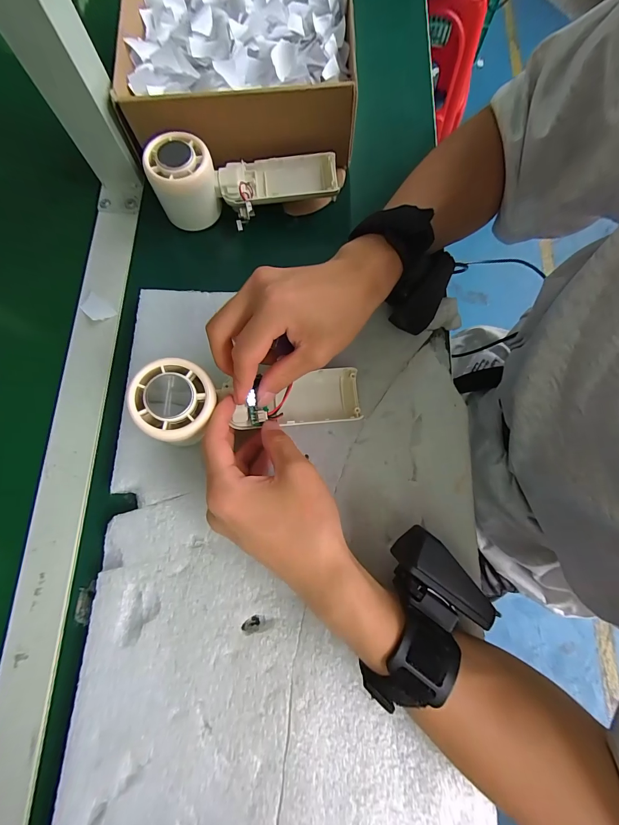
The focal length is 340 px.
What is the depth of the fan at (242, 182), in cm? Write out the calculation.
Opposite edges: (148, 181), (342, 181)
Physical size ≈ 17.4 cm
Size in the image = 342 - 148 = 194 px
Distance = focal length × physical size / size in the image = 340 × 17.4 / 194 = 30.5 cm
